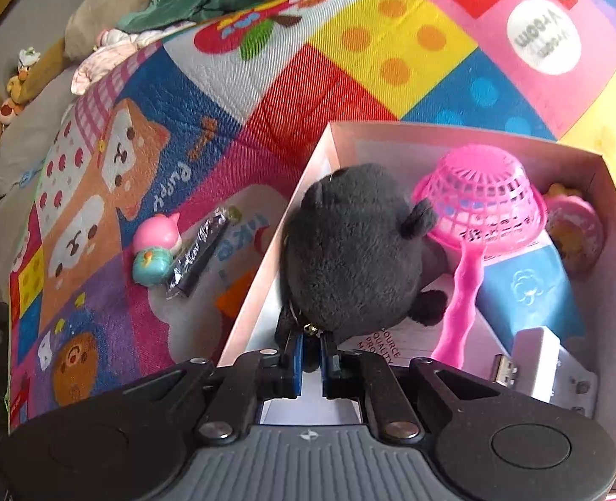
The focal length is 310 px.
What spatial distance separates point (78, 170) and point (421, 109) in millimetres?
483

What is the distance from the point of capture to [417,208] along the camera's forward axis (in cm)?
13.3

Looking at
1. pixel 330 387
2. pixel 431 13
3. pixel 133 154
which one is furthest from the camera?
pixel 133 154

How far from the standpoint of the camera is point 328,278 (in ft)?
0.475

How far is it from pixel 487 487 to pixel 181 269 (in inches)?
9.14

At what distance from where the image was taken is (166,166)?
0.322m

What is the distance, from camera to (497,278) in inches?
5.31

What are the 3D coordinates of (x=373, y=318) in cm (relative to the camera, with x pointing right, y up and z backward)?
(3.1, -3.2, -14.3)

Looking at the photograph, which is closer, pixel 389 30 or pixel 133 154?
pixel 389 30

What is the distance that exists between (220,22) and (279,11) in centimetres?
8.4

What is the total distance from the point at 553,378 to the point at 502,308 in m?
0.044

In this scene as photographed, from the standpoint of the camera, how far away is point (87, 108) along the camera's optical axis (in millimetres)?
368

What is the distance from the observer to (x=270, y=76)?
243 mm

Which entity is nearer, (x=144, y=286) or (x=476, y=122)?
(x=476, y=122)

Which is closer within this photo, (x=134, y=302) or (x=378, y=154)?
(x=378, y=154)

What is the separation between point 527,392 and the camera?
0.308ft

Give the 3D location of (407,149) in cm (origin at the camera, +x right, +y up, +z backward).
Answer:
(6.6, 6.8, -19.6)

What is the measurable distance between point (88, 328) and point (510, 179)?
0.365m

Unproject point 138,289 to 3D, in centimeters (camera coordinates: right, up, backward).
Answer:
(-15.9, -3.5, -26.3)

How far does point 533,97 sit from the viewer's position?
0.605 ft

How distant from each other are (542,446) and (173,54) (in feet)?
1.341

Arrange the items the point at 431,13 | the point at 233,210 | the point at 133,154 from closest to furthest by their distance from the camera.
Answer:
the point at 431,13, the point at 233,210, the point at 133,154

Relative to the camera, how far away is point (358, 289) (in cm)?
14.1
